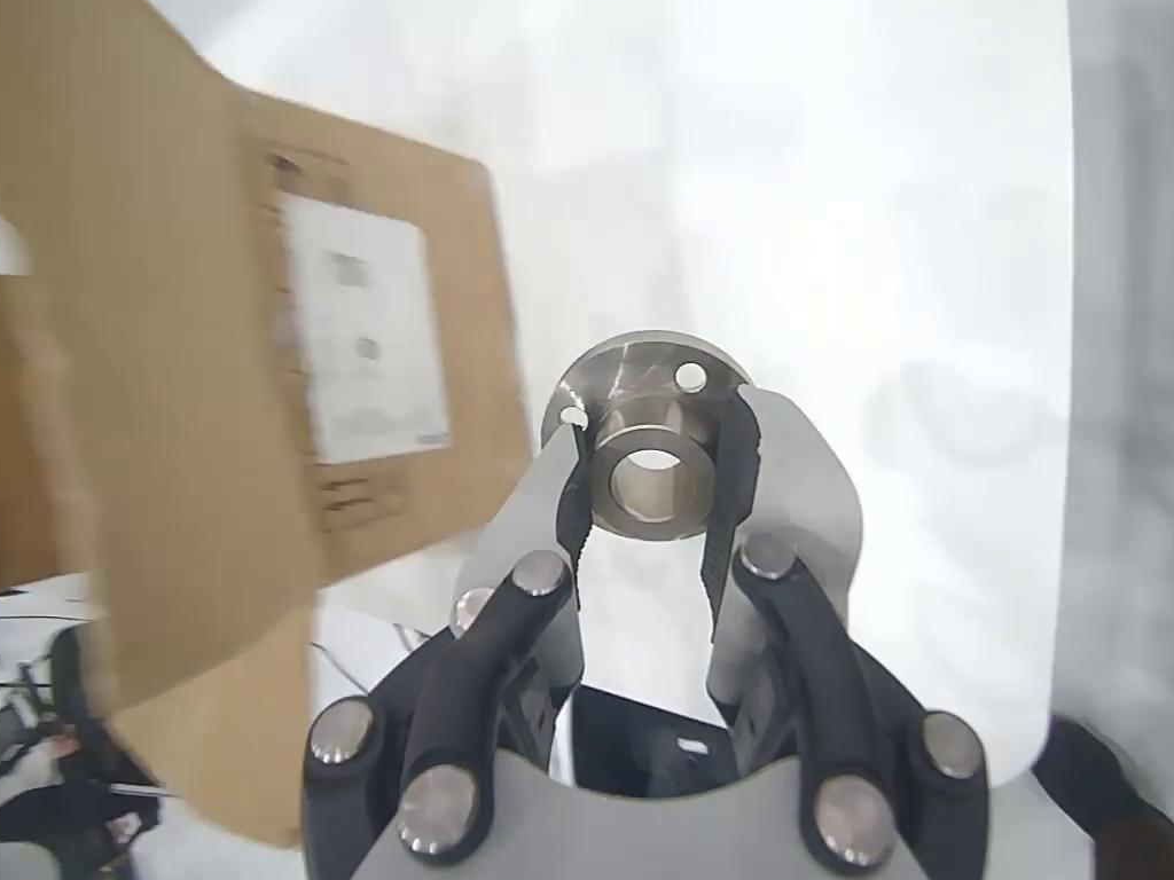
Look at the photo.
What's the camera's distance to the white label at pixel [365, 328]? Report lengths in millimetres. That's 283 mm.
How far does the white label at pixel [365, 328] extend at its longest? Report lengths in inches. I'd guess 5.1 in.
